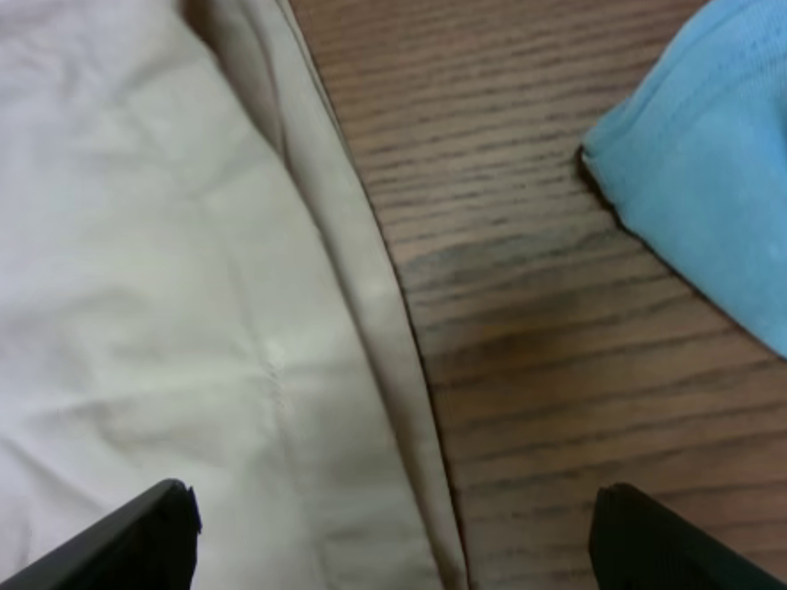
Distance of the cloth at 775,159 from the gripper fingertips? Measure in inches. Reply in plain English.
Answer: The cloth at 775,159 is 4.9 inches away.
